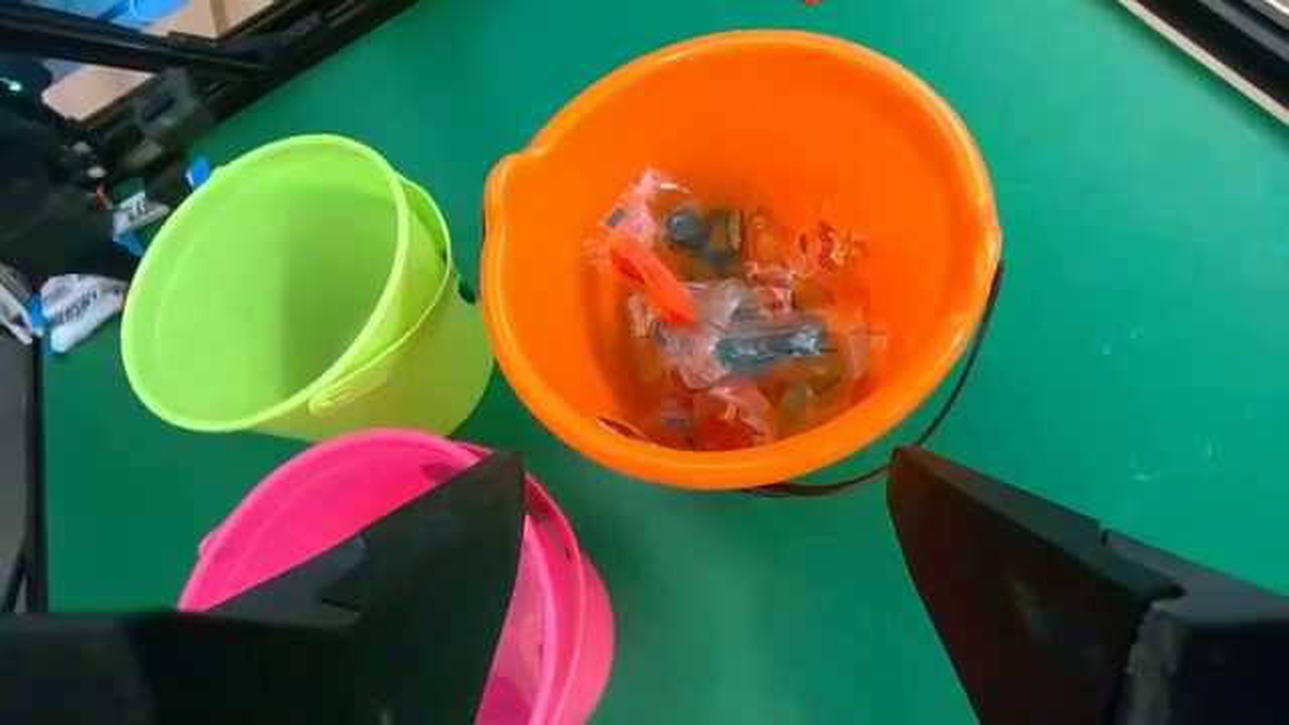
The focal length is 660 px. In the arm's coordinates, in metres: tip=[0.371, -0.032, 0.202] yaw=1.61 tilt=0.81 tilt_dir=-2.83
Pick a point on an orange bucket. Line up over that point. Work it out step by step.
Orange bucket: at (776, 117)
Where the gripper would land: (808, 589)
Offset right in the image ≈ 0.010 m, ignoring height (the point only appears left of the landing spot because of the viewpoint)
Offset up in the image ≈ 0.166 m
Image right, in the arm's axes = (cos(yaw), sin(yaw)) = (cos(1.61), sin(1.61)) = (-0.039, 0.999)
Image up, in the arm's axes = (-sin(yaw), cos(yaw)) = (-0.999, -0.039)
Move = offset right × image right + offset up × image up = 0.010 × (-0.039, 0.999) + 0.166 × (-0.999, -0.039) = (-0.166, 0.004) m
New position = tip + move = (0.371, -0.032) + (-0.166, 0.004) = (0.205, -0.028) m
Length of the move = √((-0.166)² + 0.004²) = 0.166 m
Already lined up (within 0.02 m)? 0.166 ≥ 0.02, so no
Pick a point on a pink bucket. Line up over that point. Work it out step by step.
Pink bucket: at (315, 502)
Where the gripper would land: (808, 589)
Offset right in the image ≈ -0.180 m
Offset up in the image ≈ 0.026 m
Image right, in the arm's axes = (cos(yaw), sin(yaw)) = (cos(1.61), sin(1.61)) = (-0.039, 0.999)
Image up, in the arm's axes = (-sin(yaw), cos(yaw)) = (-0.999, -0.039)
Move = offset right × image right + offset up × image up = -0.180 × (-0.039, 0.999) + 0.026 × (-0.999, -0.039) = (-0.019, -0.181) m
New position = tip + move = (0.371, -0.032) + (-0.019, -0.181) = (0.352, -0.213) m
Length of the move = √((-0.019)² + (-0.181)²) = 0.182 m
Already lined up (within 0.02 m)? 0.182 ≥ 0.02, so no
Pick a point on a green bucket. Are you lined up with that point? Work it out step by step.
Green bucket: at (307, 335)
Where the gripper would land: (808, 589)
Offset right in the image ≈ -0.266 m
Offset up in the image ≈ 0.139 m
Image right, in the arm's axes = (cos(yaw), sin(yaw)) = (cos(1.61), sin(1.61)) = (-0.039, 0.999)
Image up, in the arm's axes = (-sin(yaw), cos(yaw)) = (-0.999, -0.039)
Move = offset right × image right + offset up × image up = -0.266 × (-0.039, 0.999) + 0.139 × (-0.999, -0.039) = (-0.128, -0.271) m
New position = tip + move = (0.371, -0.032) + (-0.128, -0.271) = (0.243, -0.303) m
Length of the move = √((-0.128)² + (-0.271)²) = 0.300 m
Lined up (within 0.02 m)? 0.300 ≥ 0.02, so no
